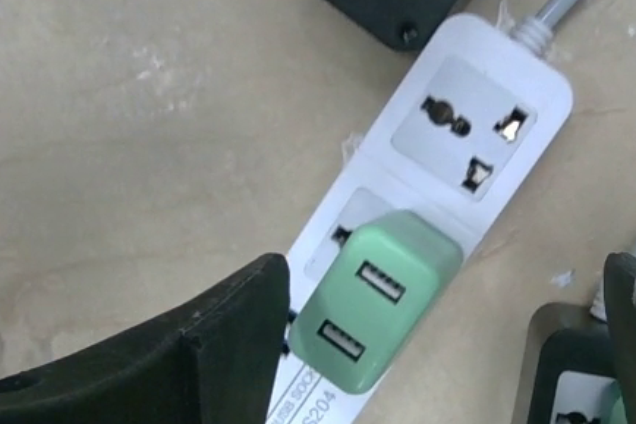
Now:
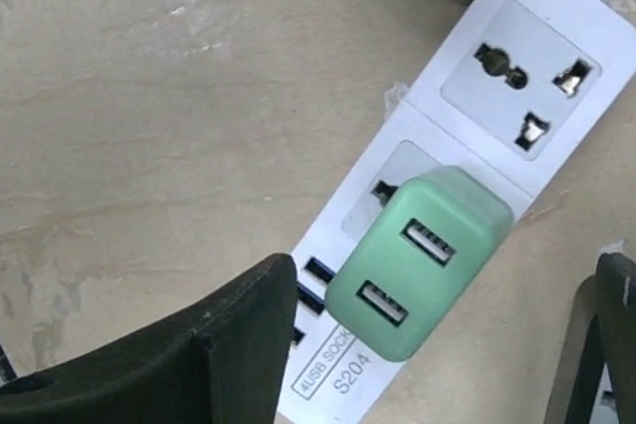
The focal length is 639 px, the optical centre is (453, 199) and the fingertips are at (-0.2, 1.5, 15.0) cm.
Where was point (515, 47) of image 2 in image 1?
[457, 98]
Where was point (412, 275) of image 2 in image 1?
[368, 313]
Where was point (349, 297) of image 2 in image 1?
[311, 336]
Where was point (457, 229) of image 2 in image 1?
[407, 268]
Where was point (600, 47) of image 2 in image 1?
[534, 96]
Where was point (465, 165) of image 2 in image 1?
[416, 208]
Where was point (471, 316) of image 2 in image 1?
[432, 349]
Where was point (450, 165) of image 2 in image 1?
[403, 208]
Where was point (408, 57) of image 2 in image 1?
[360, 111]
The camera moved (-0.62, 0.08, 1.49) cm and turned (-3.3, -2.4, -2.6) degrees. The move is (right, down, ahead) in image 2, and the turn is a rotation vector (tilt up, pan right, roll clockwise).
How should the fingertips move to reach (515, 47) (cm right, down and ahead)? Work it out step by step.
Same point in image 1: (457, 98)
Lens distortion: small
Without the rotation = (457, 98) rotated by (3.3, 2.4, 2.6) degrees = (489, 61)
Disparity in x = 489 − 515 = -26 px
Pixels from centre = 489 − 453 = 36 px
Depth = (focal length × move right − pixels from centre × move ahead) / disparity = (639 × (-0.62) − 36 × 1.49) / (-26) = (-396.18 − 53.64) / (-26) = -449.82 / (-26) = 17.3 cm
Right of the camera = (x − centre x) × depth / focal length = (515 − 453) × 17.3 / 639 = 1.7 cm
Down from the camera = (y − centre y) × depth / focal length = (47 − 199) × 17.3 / 639 = -4.1 cm
From the fingertips = (right, down, depth) − fingertips = (1.7, -4.1, 17.3) − (-0.2, 1.5, 15.0) = (1.9, -5.6, 2.3) cm
Would the fingertips close on that exact spot? no
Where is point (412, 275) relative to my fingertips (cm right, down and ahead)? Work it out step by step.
Same point in image 1: (368, 313)
Lens distortion: small
Without the rotation = (368, 313) rotated by (3.3, 2.4, 2.6) degrees = (392, 272)
Disparity in x = 392 − 412 = -20 px
Pixels from centre = 392 − 453 = -61 px
Depth = (focal length × move right − pixels from centre × move ahead) / disparity = (639 × (-0.62) − (-61) × 1.49) / (-20) = (-396.18 − (-90.89)) / (-20) = -305.29 / (-20) = 15.3 cm
Right of the camera = (x − centre x) × depth / focal length = (412 − 453) × 15.3 / 639 = -1.0 cm
Down from the camera = (y − centre y) × depth / focal length = (275 − 199) × 15.3 / 639 = 1.8 cm
From the fingertips = (right, down, depth) − fingertips = (-1.0, 1.8, 15.3) − (-0.2, 1.5, 15.0) = (-0.8, 0.3, 0.3) cm
Would the fingertips close on that exact spot? yes
